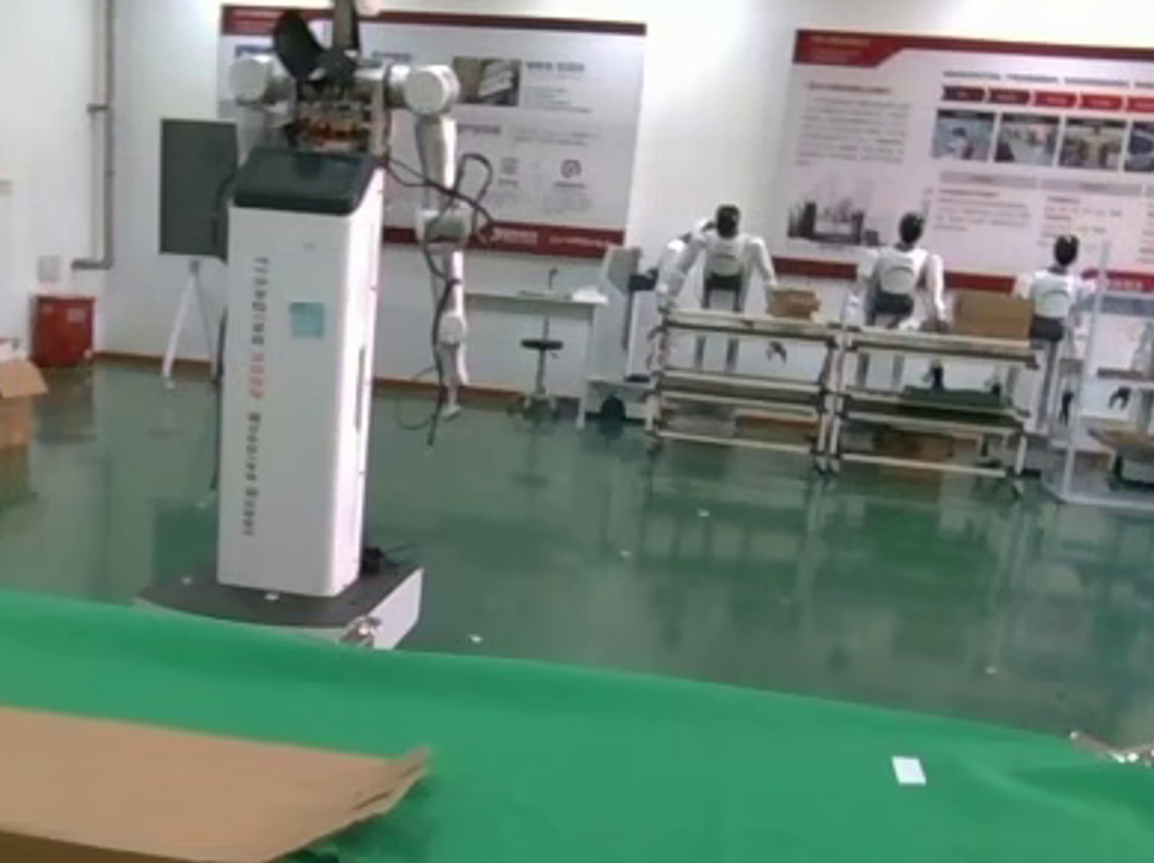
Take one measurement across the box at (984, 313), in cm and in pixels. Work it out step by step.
Physical span: about 35.4 cm
Edge pixels: (953, 309), (1030, 320)
Span in pixels = sqrt((1030 - 953)^2 + (320 - 309)^2) = 78 px
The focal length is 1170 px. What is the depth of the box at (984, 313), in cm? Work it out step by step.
Depth = focal length * physical span / span in pixels = 1170 * 35.4 / 78 = 531.0 cm
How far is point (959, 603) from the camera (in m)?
3.865
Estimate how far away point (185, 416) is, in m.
5.940
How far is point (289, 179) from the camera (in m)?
2.442
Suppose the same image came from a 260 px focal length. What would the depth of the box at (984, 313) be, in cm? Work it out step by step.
Depth = focal length * physical span / span in pixels = 260 * 35.4 / 78 = 118.0 cm
